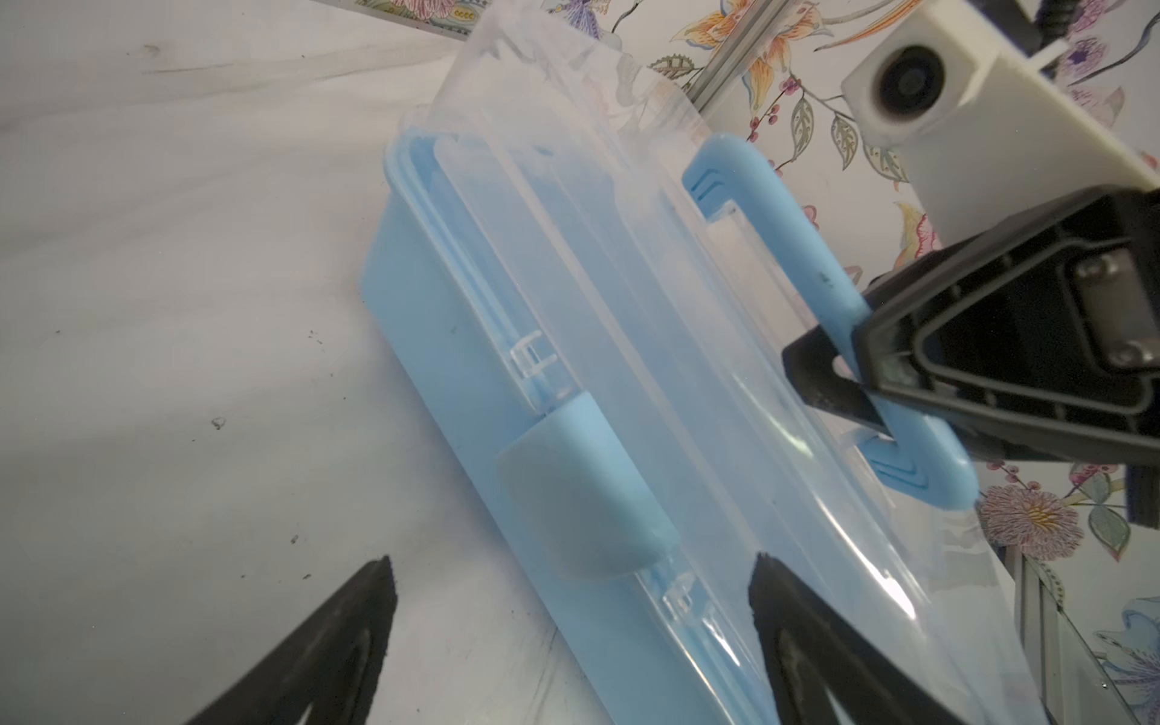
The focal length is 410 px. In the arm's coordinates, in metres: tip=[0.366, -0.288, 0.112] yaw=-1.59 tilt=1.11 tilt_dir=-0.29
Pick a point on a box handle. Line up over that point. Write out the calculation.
Box handle: pixel (779, 213)
Going straight down, the gripper lands at: (446, 610)
Offset right in the image ≈ 0.031 m
Offset up in the image ≈ 0.078 m
Image right, in the arm's axes = (cos(yaw), sin(yaw)) = (cos(-1.59), sin(-1.59)) = (-0.019, -1.000)
Image up, in the arm's axes = (-sin(yaw), cos(yaw)) = (1.000, -0.019)
Move = offset right × image right + offset up × image up = 0.031 × (-0.019, -1.000) + 0.078 × (1.000, -0.019) = (0.077, -0.032) m
Goal = tip + move = (0.366, -0.288) + (0.077, -0.032) = (0.443, -0.320) m
Length of the move = √(0.077² + (-0.032)²) = 0.083 m
Lined up before moving (within 0.02 m)? 0.083 ≥ 0.02, so no
